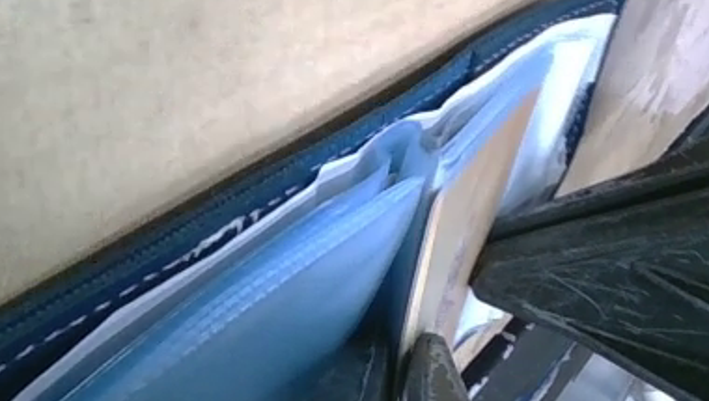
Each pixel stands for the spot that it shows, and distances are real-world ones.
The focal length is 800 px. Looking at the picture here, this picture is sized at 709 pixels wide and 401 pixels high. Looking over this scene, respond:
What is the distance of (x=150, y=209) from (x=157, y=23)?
0.022 metres

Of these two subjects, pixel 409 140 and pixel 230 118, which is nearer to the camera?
pixel 230 118

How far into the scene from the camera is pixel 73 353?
88 millimetres

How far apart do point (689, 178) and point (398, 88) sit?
81mm

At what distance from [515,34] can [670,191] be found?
0.182 ft

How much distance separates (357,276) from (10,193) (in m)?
0.062

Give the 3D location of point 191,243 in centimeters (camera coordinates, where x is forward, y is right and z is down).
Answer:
(9.7, -1.9, 0.5)

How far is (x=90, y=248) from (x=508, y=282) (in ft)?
0.357

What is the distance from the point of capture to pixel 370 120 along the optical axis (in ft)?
0.393

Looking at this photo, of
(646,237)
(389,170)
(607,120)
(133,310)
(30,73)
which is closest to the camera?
(30,73)

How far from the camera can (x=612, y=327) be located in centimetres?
17.9

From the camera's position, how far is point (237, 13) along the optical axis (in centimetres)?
8.9

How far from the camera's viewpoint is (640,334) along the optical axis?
0.586 ft

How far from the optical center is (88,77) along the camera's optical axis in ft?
0.254

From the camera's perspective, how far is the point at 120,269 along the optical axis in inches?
3.52

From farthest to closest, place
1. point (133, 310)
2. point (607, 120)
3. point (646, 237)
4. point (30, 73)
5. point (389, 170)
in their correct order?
point (607, 120) → point (646, 237) → point (389, 170) → point (133, 310) → point (30, 73)

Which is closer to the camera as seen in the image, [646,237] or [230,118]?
[230,118]

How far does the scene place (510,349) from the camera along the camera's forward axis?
11.08 inches

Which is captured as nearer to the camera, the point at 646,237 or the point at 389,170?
the point at 389,170

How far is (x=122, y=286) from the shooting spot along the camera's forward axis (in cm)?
9.1

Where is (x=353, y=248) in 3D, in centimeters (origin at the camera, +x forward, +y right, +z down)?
(12.4, 0.0, 0.8)

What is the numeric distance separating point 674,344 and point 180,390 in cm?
12.1

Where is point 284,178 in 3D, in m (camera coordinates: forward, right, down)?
(0.107, -0.009, -0.003)
